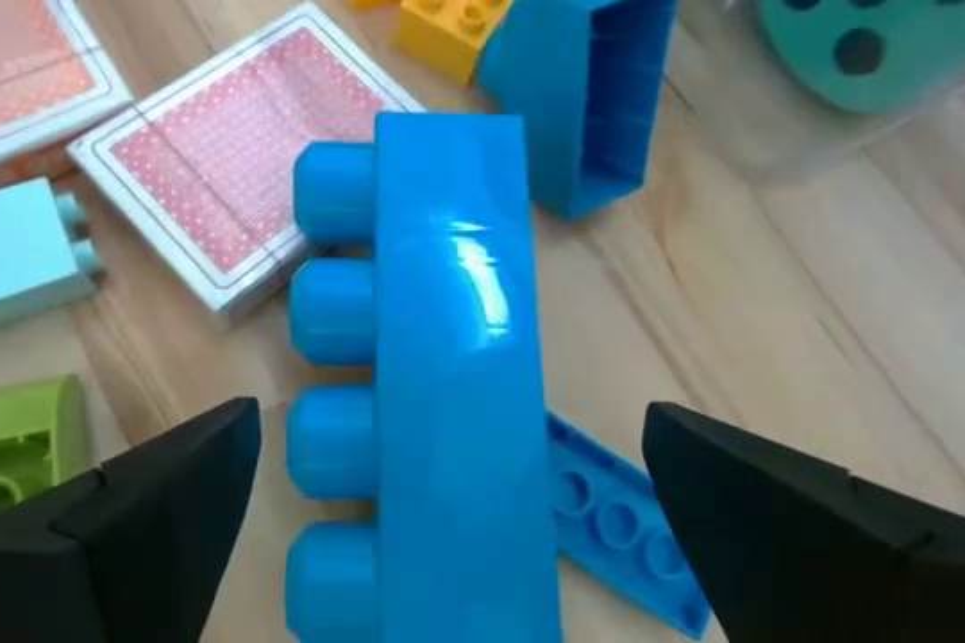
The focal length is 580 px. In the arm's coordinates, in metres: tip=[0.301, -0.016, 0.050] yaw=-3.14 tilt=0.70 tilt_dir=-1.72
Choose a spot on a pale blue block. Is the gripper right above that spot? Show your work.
Pale blue block: at (0, 259)
Where the gripper would land: (434, 439)
Error right in the picture ≈ -0.114 m
Error up in the picture ≈ 0.048 m
Picture right, in the arm's axes = (cos(yaw), sin(yaw)) = (cos(-3.14), sin(-3.14)) = (-1.000, -0.002)
Picture up, in the arm's axes = (-sin(yaw), cos(yaw)) = (0.002, -1.000)
Move = error right × picture right + error up × picture up = -0.114 × (-1.000, -0.002) + 0.048 × (0.002, -1.000) = (0.114, -0.048) m
Target = tip + move = (0.301, -0.016) + (0.114, -0.048) = (0.415, -0.064) m
Distance to move = √(0.114² + (-0.048)²) = 0.124 m
Lined up (within 0.02 m)? 0.124 ≥ 0.02, so no
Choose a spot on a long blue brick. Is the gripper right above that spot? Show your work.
Long blue brick: at (445, 342)
Where the gripper would land: (434, 439)
Error right in the picture ≈ 0.002 m
Error up in the picture ≈ 0.022 m
Picture right, in the arm's axes = (cos(yaw), sin(yaw)) = (cos(-3.14), sin(-3.14)) = (-1.000, -0.002)
Picture up, in the arm's axes = (-sin(yaw), cos(yaw)) = (0.002, -1.000)
Move = error right × picture right + error up × picture up = 0.002 × (-1.000, -0.002) + 0.022 × (0.002, -1.000) = (-0.002, -0.022) m
Target = tip + move = (0.301, -0.016) + (-0.002, -0.022) = (0.299, -0.038) m
Distance to move = √((-0.002)² + (-0.022)²) = 0.022 m
Lined up (within 0.02 m)? 0.022 ≥ 0.02, so no
